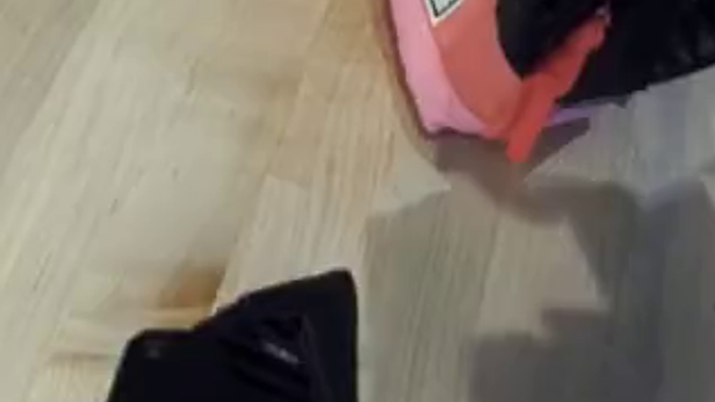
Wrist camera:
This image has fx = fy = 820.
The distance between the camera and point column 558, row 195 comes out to 322 mm.
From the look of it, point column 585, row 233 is 315 mm from the camera.
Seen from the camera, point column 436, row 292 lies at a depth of 297 mm.
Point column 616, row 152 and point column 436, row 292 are 101 mm apart.
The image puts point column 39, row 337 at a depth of 275 mm.
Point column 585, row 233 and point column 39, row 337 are 201 mm apart.
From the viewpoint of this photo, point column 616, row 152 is 335 mm away.
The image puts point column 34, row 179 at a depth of 304 mm.
